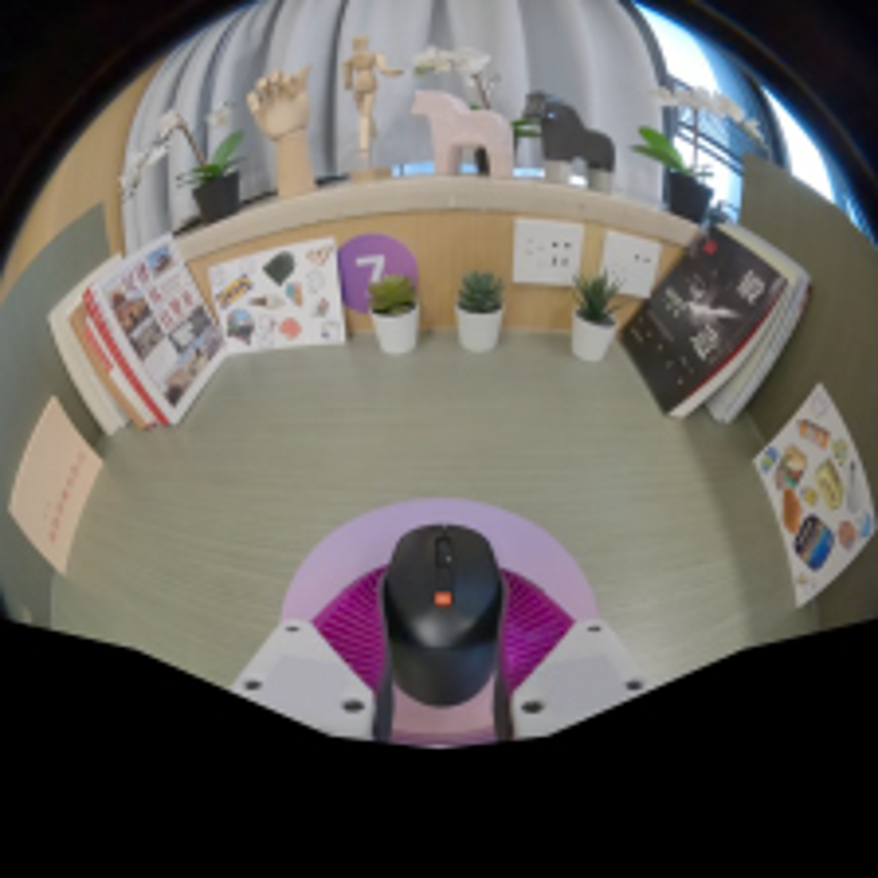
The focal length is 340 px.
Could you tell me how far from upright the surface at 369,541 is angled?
90 deg
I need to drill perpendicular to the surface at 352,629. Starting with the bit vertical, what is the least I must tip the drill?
43 deg
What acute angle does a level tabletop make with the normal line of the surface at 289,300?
10 deg
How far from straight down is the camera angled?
42 deg
